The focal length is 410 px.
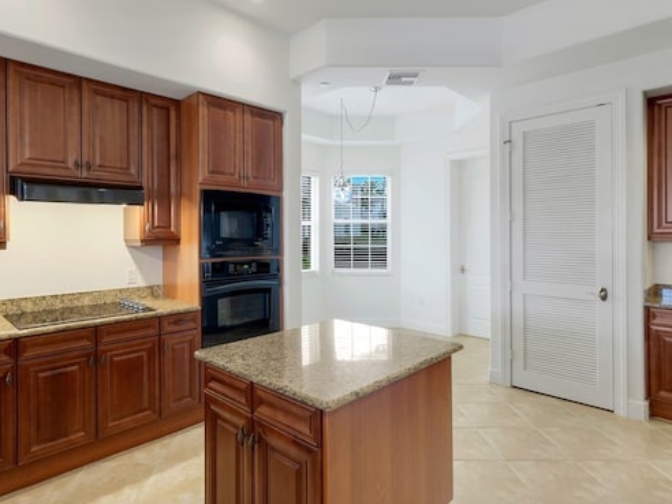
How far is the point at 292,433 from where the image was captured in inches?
56.9

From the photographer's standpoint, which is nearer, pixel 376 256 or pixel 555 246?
pixel 555 246

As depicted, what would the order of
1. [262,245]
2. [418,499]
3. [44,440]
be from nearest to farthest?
[418,499] < [44,440] < [262,245]

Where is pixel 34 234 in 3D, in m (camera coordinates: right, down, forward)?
(-2.10, -0.13, 2.74)

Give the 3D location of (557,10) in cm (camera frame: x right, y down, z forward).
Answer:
(162, -178, 312)

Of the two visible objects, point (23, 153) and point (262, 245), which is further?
point (262, 245)

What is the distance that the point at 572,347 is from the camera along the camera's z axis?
11.9 ft

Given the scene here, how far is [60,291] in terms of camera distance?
113 inches

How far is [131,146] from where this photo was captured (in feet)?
9.66

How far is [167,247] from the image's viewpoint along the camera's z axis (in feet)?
11.1

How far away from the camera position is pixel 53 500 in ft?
7.25

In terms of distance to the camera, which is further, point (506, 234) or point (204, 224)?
point (506, 234)

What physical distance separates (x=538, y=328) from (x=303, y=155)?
3.68 metres

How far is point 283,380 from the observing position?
1.49 meters

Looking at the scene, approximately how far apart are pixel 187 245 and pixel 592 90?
3.47 meters

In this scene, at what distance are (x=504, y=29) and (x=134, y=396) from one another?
394 cm

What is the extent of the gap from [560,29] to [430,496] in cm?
323

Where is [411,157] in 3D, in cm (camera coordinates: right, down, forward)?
(109, -139, 612)

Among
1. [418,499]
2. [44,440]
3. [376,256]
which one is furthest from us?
[376,256]

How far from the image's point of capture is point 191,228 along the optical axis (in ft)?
10.2

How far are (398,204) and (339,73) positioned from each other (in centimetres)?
303

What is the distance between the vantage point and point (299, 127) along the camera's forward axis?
12.5ft

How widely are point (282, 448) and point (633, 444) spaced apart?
2717mm
